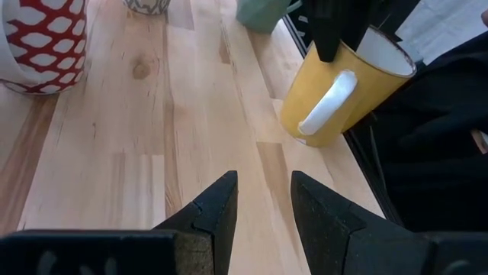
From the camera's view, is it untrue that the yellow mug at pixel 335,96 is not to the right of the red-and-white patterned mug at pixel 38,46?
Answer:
yes
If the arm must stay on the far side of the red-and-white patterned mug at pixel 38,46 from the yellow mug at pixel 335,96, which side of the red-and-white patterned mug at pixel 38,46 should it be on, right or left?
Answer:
left
